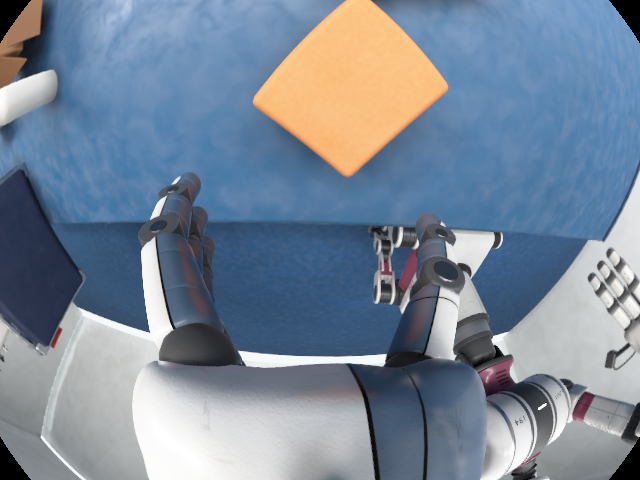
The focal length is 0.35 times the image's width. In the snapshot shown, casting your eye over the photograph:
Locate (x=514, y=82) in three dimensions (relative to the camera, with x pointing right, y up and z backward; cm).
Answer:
(28.4, 23.0, -18.3)

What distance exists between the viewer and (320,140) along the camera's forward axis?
18.7 centimetres

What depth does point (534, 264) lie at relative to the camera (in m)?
1.58

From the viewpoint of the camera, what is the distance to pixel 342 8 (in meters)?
0.11

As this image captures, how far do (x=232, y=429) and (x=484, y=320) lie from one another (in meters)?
0.78

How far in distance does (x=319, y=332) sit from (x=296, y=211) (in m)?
2.07

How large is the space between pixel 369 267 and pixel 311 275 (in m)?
0.41

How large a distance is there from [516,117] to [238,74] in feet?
1.32

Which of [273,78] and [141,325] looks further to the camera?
[141,325]

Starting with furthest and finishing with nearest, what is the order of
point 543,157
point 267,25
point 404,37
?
point 543,157 > point 267,25 > point 404,37

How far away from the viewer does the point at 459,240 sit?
0.62 metres

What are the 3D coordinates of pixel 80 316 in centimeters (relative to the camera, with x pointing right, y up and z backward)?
(-496.6, -158.6, -258.6)

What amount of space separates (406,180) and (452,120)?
0.372 feet

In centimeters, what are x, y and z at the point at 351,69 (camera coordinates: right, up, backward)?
(2.5, 13.7, -14.5)

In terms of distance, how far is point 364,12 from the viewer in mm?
110

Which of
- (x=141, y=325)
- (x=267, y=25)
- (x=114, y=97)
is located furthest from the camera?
(x=141, y=325)

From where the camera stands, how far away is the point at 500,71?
0.588 feet

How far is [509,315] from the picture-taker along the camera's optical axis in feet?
7.46

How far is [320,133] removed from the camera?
18.2 cm

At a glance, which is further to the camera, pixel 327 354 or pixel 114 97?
pixel 327 354

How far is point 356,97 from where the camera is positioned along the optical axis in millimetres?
161

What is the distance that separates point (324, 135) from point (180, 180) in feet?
0.42
